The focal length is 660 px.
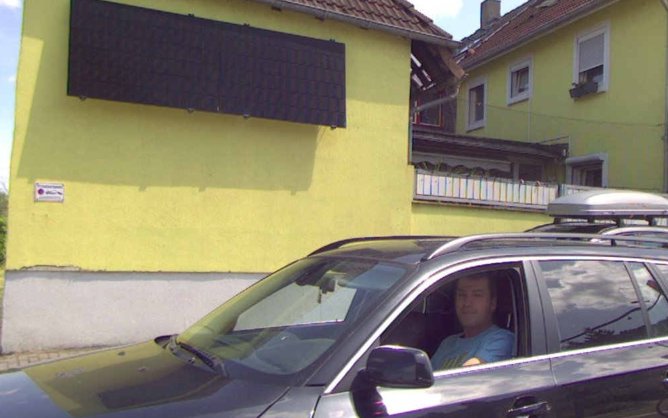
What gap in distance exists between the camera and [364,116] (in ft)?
30.3

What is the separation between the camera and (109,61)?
7657 mm

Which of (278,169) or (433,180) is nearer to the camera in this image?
(278,169)

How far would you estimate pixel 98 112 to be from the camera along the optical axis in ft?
25.6

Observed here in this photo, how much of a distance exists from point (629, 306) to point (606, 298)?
1.08 meters

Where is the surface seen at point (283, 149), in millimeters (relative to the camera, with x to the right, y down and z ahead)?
(-670, -756, 8738)

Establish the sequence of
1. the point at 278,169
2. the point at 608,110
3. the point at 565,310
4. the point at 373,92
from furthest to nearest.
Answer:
1. the point at 608,110
2. the point at 373,92
3. the point at 278,169
4. the point at 565,310

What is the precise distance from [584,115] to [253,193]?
8.97m

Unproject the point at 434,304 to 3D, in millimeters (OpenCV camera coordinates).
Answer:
(653, 596, 4205)

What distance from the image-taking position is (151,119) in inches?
317

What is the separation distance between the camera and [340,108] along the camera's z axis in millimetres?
9016

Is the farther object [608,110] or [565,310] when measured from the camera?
[608,110]

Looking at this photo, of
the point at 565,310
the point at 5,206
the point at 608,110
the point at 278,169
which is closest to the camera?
the point at 565,310

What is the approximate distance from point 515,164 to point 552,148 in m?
1.66

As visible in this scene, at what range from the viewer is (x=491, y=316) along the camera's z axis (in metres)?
3.85

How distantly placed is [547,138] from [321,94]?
8.59 metres

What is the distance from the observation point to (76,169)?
7.69 meters

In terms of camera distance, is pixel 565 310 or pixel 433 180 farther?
pixel 433 180

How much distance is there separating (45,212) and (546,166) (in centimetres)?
1166

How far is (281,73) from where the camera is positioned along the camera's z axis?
28.3 feet

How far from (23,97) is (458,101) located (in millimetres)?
14520

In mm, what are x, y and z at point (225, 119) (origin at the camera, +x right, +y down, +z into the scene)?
(-1373, -1091, 8454)

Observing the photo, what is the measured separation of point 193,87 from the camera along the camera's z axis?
8038 millimetres
